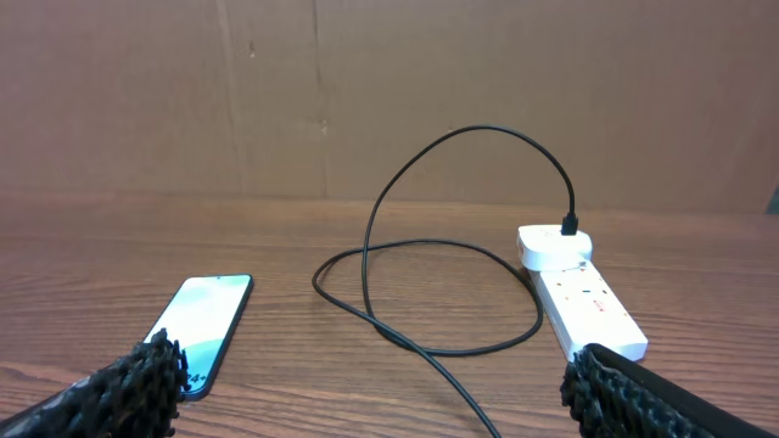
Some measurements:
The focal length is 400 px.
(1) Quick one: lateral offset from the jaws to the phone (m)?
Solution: left: 0.179
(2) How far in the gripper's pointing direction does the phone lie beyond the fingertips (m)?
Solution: 0.231
